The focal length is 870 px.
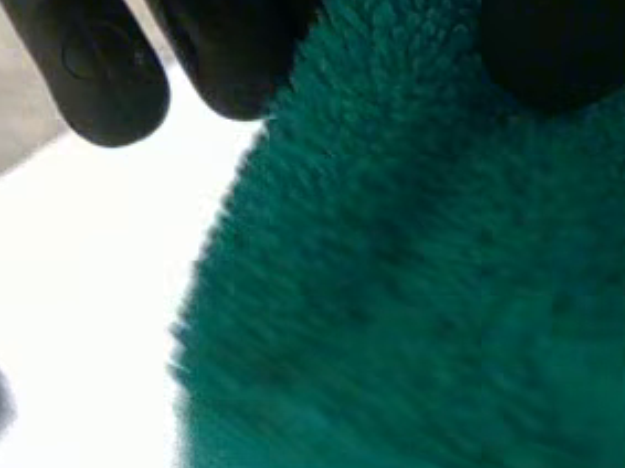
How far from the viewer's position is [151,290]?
297 millimetres

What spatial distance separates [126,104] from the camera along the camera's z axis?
0.398ft

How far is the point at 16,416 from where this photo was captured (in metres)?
0.265

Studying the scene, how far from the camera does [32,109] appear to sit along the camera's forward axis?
575 mm

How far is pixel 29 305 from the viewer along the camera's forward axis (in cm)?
33.8

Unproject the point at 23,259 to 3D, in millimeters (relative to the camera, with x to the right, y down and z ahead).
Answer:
(-127, 10, 391)

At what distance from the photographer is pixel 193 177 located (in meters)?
0.377

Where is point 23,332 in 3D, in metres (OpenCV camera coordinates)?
(-0.103, 0.034, 0.320)

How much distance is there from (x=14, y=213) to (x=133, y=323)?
0.220 m

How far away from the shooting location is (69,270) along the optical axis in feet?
1.154

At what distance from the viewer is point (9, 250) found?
1.358 ft

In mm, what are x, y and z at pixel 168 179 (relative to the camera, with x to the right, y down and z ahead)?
(-64, -25, 392)

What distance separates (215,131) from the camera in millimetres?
425
